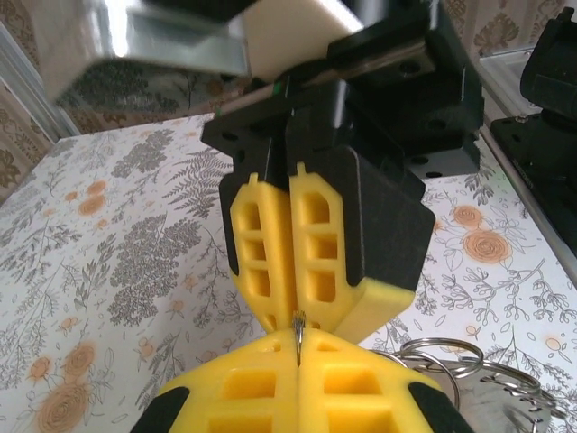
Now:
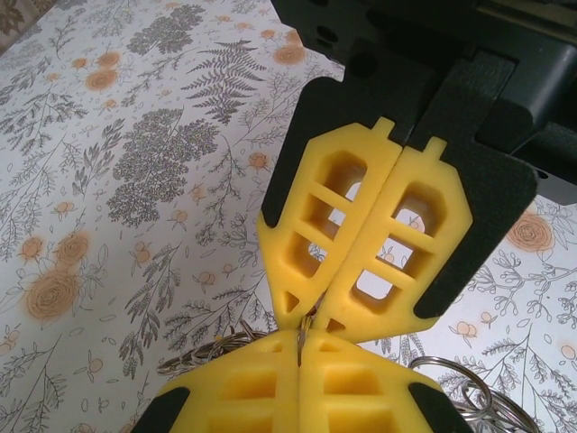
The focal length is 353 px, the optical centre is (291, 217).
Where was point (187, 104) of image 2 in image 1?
[169, 208]
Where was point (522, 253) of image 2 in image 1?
[486, 265]
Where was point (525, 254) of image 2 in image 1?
[489, 266]
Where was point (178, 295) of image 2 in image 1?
hidden
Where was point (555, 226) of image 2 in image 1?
[509, 236]
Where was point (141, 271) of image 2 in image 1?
[146, 365]
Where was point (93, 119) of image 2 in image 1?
[87, 239]
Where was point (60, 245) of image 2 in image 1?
[67, 359]
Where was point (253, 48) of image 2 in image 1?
hidden
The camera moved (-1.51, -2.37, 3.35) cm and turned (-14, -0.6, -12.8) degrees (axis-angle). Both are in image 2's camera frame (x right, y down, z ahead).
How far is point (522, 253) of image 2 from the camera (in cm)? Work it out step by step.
Same point in image 1: (486, 265)
Lens distortion: small
With the camera's turn undone = (486, 265) rotated by (14, 0.6, 12.8) degrees = (482, 221)
Parallax in x = 482 - 522 = -40 px
Pixels from centre = 482 - 291 = 191 px
Depth = (focal length * move right - pixels from centre * move ahead) / parallax = (353 * (-1.51) - 191 * 3.35) / (-40) = (-533.03 - 639.85) / (-40) = -1172.88 / (-40) = 29.3 cm
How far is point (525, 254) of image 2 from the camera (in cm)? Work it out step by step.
Same point in image 1: (489, 266)
Lens distortion: small
With the camera's turn undone = (489, 266) rotated by (14, 0.6, 12.8) degrees = (484, 223)
Parallax in x = 484 - 525 = -41 px
Pixels from centre = 484 - 291 = 193 px
Depth = (focal length * move right - pixels from centre * move ahead) / parallax = (353 * (-1.51) - 193 * 3.35) / (-41) = (-533.03 - 646.55) / (-41) = -1179.58 / (-41) = 28.8 cm
